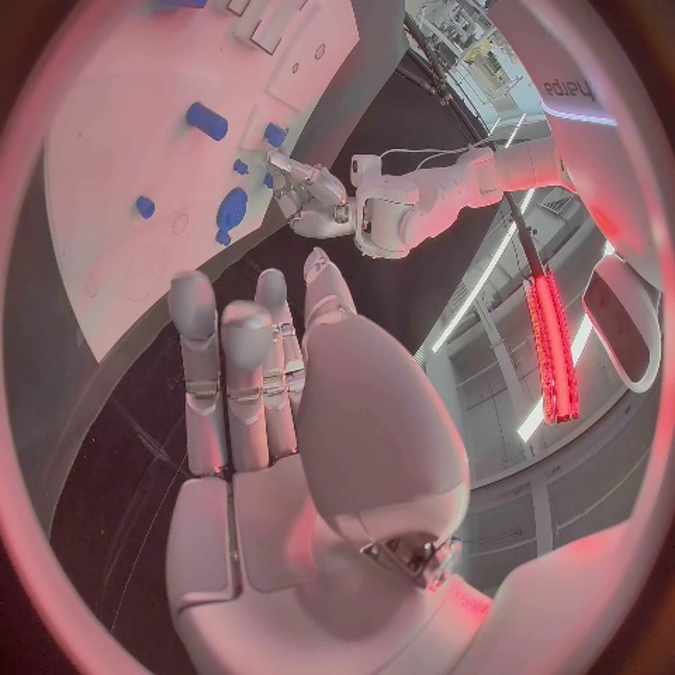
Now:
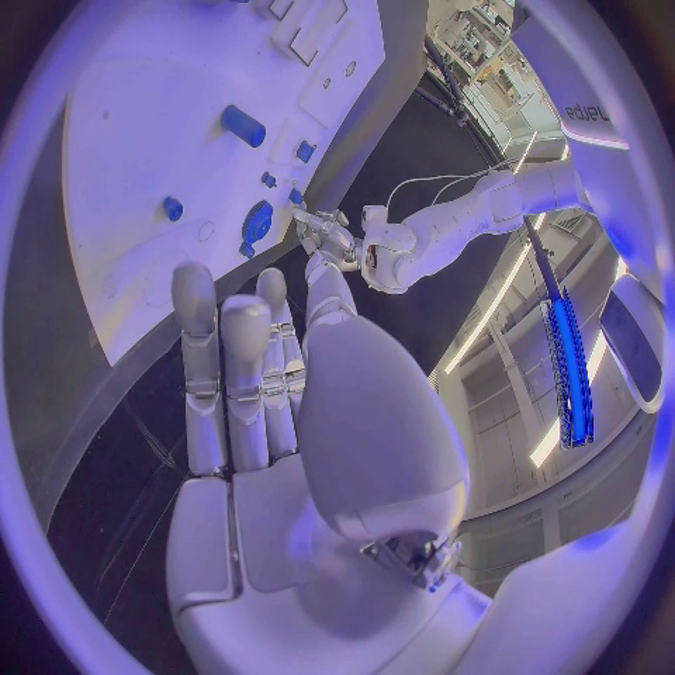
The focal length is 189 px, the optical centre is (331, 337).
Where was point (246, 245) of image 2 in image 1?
[222, 233]
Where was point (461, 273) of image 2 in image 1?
[446, 251]
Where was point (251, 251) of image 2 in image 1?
[227, 238]
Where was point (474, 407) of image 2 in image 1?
[462, 383]
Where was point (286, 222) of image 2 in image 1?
[262, 208]
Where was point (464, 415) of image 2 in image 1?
[452, 392]
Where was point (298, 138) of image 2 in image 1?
[269, 124]
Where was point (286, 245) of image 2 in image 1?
[264, 230]
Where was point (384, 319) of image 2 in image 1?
[369, 299]
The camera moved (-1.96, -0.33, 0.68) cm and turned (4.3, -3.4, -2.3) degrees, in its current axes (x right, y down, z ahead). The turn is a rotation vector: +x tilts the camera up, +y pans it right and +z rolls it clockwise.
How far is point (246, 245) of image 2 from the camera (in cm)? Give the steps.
In image 1: (222, 233)
Lens distortion: too large to triangulate
Depth by eye ≈ 27.2 cm
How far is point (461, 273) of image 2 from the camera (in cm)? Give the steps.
In image 1: (446, 251)
Lens distortion: too large to triangulate
Depth by eye ≈ 102.2 cm
